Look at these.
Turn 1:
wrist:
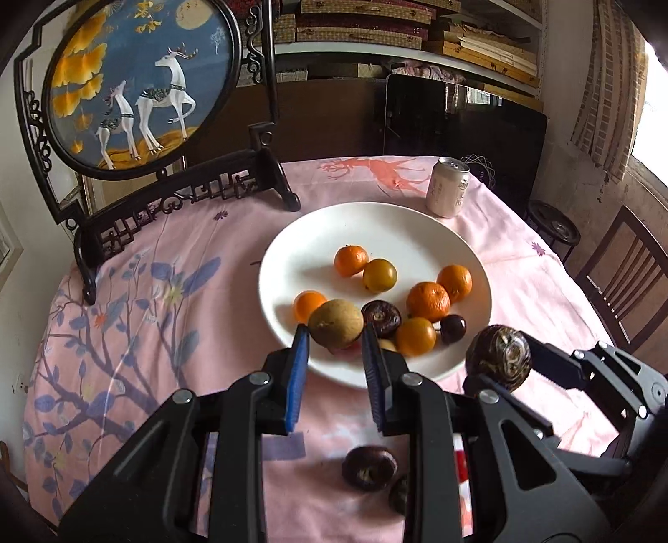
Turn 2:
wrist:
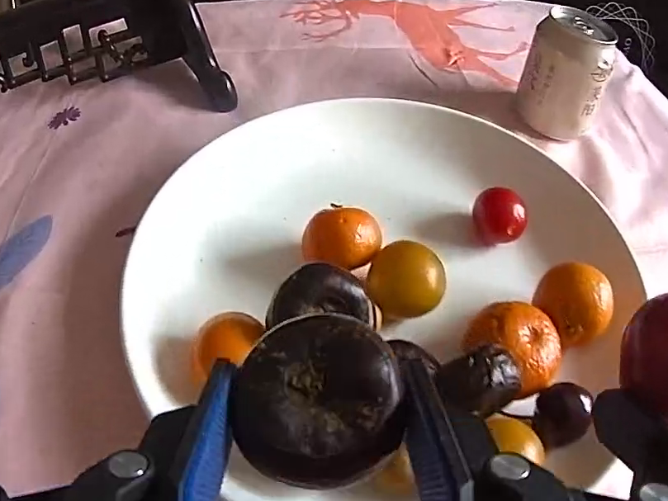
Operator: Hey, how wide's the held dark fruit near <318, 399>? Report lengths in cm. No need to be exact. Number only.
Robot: 4
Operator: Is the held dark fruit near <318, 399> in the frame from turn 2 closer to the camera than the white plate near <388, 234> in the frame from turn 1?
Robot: yep
